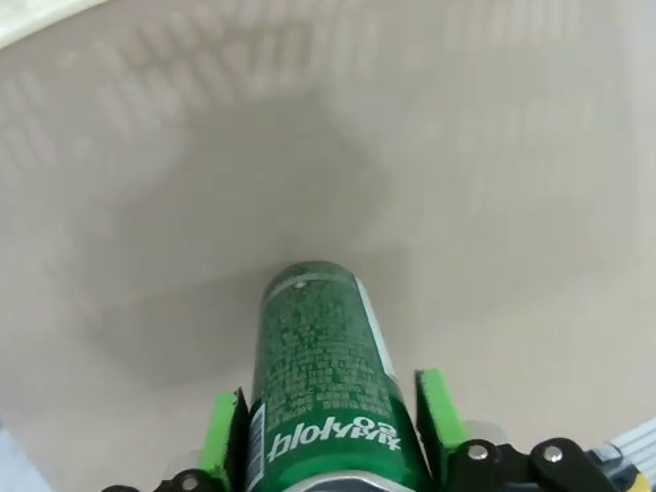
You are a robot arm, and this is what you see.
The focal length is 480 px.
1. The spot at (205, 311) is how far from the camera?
Maybe 23.0 centimeters.
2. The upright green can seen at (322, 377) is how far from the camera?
Maybe 14.1 centimeters.
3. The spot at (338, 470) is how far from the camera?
Maybe 10.1 centimeters.
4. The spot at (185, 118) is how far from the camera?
Maybe 19.9 centimeters.
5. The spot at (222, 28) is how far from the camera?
Maybe 18.8 centimeters.
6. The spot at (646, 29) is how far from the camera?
Maybe 20.7 centimeters.
